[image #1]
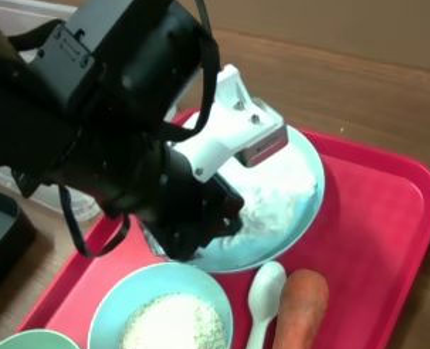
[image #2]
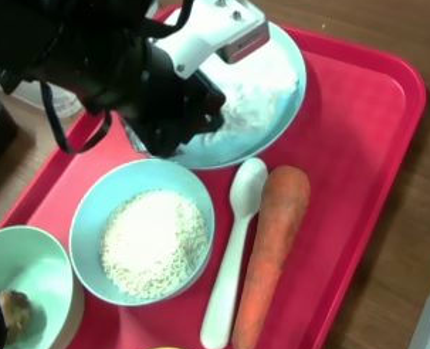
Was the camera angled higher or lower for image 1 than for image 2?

higher

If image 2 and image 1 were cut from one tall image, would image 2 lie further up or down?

down

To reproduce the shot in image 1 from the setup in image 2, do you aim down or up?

up

